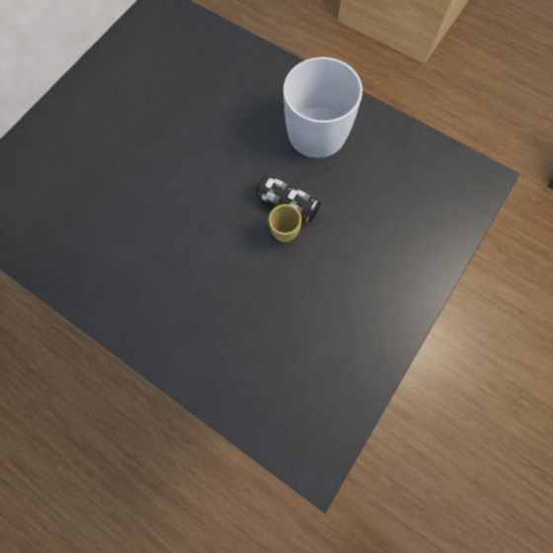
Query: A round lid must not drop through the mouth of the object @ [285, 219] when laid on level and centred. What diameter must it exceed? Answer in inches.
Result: 2 in
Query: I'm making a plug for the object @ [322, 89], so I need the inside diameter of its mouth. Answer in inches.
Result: 6 in
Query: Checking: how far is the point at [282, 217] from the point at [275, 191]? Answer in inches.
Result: 2 in
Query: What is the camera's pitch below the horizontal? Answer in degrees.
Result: 74°
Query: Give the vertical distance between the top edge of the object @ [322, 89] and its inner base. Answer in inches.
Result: 5 in
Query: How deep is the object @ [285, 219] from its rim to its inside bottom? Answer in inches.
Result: 3 in
